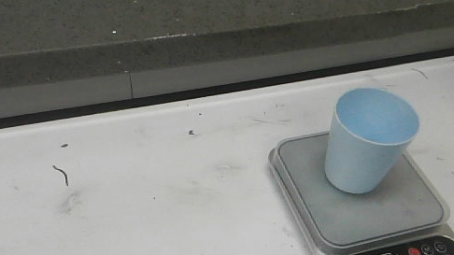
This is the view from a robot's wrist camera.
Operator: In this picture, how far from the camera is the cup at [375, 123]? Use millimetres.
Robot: Approximately 448 millimetres
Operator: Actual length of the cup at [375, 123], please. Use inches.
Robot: Approximately 3.9 inches
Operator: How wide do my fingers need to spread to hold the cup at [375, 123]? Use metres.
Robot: Approximately 0.070 metres
